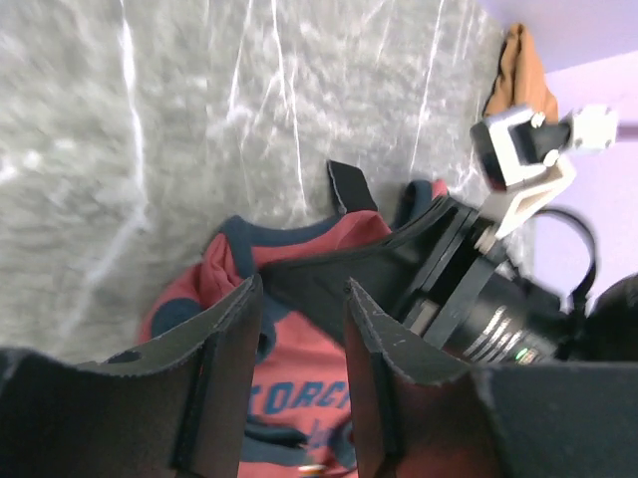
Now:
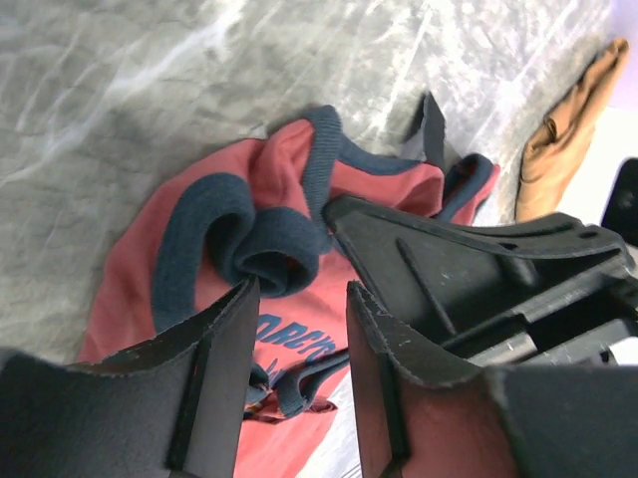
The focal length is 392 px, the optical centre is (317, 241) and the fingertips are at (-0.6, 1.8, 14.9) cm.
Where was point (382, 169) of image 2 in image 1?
[311, 235]
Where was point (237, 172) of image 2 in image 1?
[182, 294]
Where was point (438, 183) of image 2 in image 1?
[376, 219]
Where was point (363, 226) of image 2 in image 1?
[287, 278]
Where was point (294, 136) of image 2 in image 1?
[216, 249]
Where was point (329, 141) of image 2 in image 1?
[240, 238]
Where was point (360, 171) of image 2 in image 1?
[291, 245]
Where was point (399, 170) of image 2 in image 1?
[327, 229]
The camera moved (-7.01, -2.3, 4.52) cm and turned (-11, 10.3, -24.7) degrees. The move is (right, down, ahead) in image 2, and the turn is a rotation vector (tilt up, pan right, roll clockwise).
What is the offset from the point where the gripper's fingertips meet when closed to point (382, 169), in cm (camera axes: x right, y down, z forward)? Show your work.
Same point in image 1: (311, 235)
Lens distortion: small
With the camera's turn undone = (311, 235) rotated by (11, -10.3, 24.7) degrees = (260, 142)
Shift in x = 260 − 382 = -122 px
Pixels from centre = 260 − 317 = -57 px
Depth = (focal length × move right − pixels from centre × move ahead) / shift = (392 × (-7.01) − (-57) × 4.52) / (-122) = (-2747.92 − (-257.64)) / (-122) = -2490.28 / (-122) = 20.4 cm
Right of the camera = (x − centre x) × depth / focal length = (382 − 317) × 20.4 / 392 = 3.4 cm
Down from the camera = (y − centre y) × depth / focal length = (169 − 241) × 20.4 / 392 = -3.7 cm
Offset = (right, down, depth) − fingertips = (3.4, -3.7, 20.4) − (-0.6, 1.8, 14.9) = (4.0, -5.5, 5.5) cm
If I closed now, would that point be between the fingertips? no
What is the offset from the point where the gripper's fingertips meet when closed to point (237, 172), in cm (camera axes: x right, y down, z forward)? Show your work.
Same point in image 1: (182, 294)
Lens distortion: small
With the camera's turn undone = (182, 294) rotated by (11, -10.3, 24.7) degrees = (103, 139)
Shift in x = 103 − 237 = -134 px
Pixels from centre = 103 − 317 = -214 px
Depth = (focal length × move right − pixels from centre × move ahead) / shift = (392 × (-7.01) − (-214) × 4.52) / (-134) = (-2747.92 − (-967.28)) / (-134) = -1780.64 / (-134) = 13.3 cm
Right of the camera = (x − centre x) × depth / focal length = (237 − 317) × 13.3 / 392 = -2.7 cm
Down from the camera = (y − centre y) × depth / focal length = (172 − 241) × 13.3 / 392 = -2.3 cm
Offset = (right, down, depth) − fingertips = (-2.7, -2.3, 13.3) − (-0.6, 1.8, 14.9) = (-2.1, -4.1, -1.6) cm
If I closed now, would that point be between the fingertips? no
